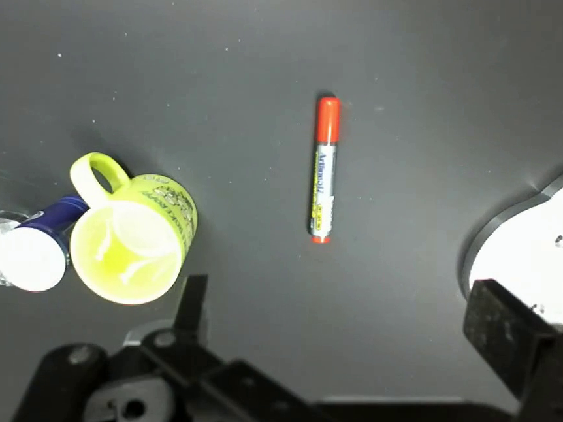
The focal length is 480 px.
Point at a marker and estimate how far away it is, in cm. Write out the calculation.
Position in the image: (324, 172)
Endpoints: (319, 243), (329, 94)
Span in pixels = √((329 − 319)² + (243 − 94)²) = 149 px
Physical span ≈ 13.5 cm
Depth = focal length × physical span / span in pixels = 480 × 13.5 / 149 = 43.5 cm
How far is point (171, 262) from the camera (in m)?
0.392
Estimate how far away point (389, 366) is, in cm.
51.4
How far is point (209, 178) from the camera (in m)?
0.447
